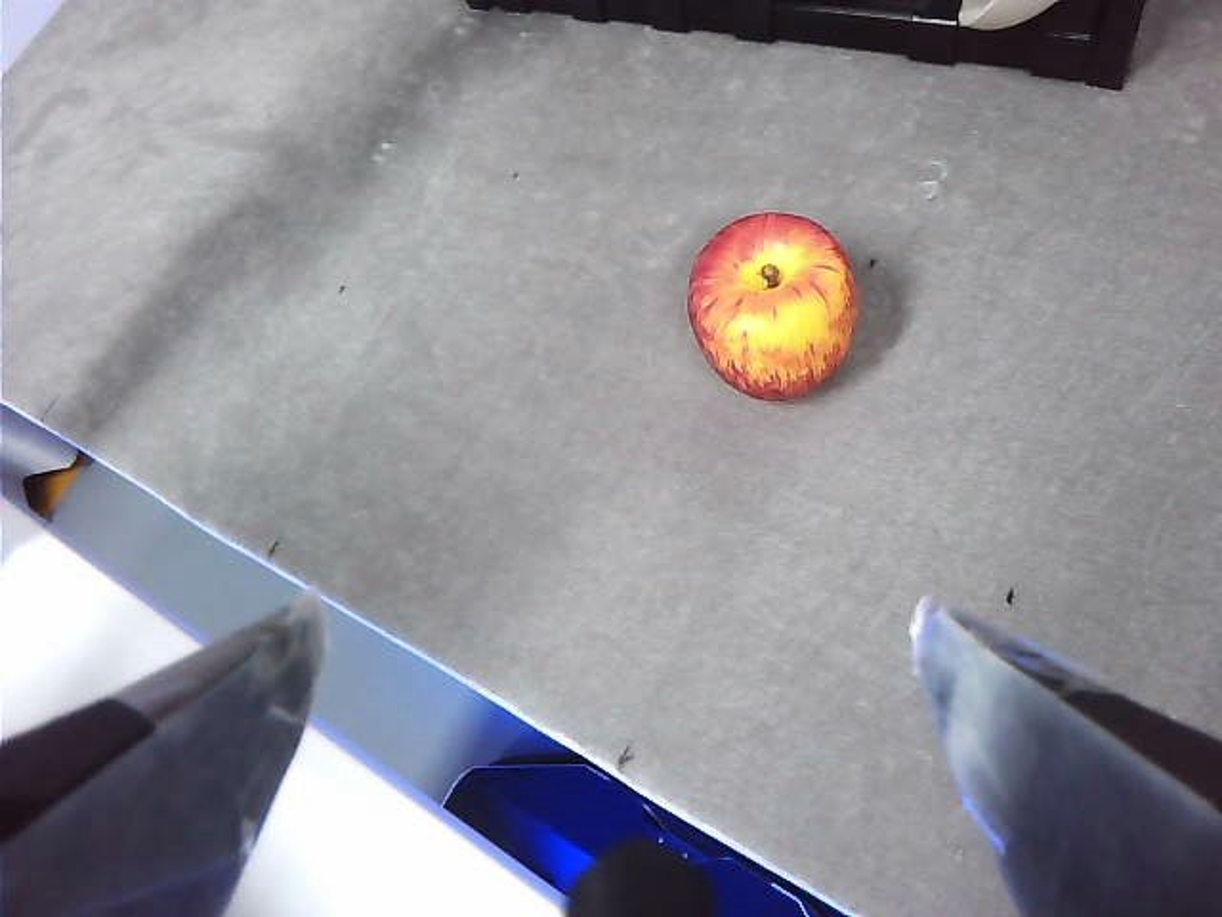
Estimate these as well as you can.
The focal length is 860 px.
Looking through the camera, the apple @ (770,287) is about 35 centimetres away.
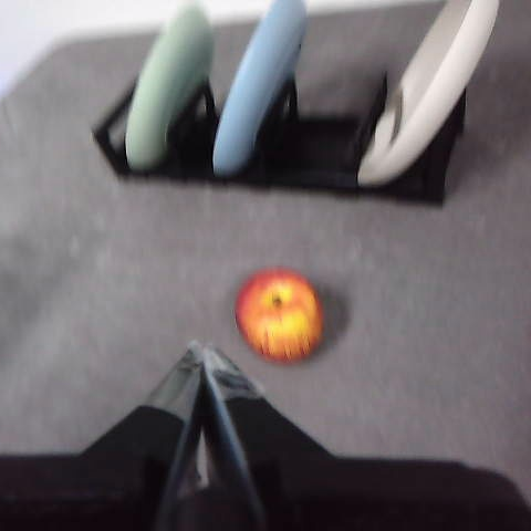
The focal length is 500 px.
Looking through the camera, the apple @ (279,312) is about 38 centimetres away.
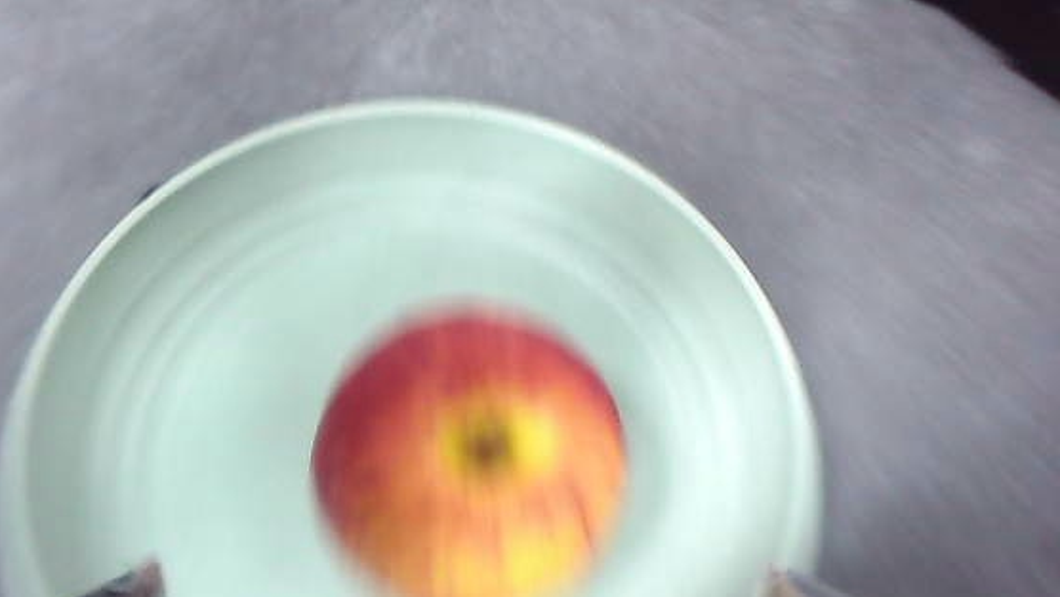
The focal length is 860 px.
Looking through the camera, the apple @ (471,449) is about 17 centimetres away.
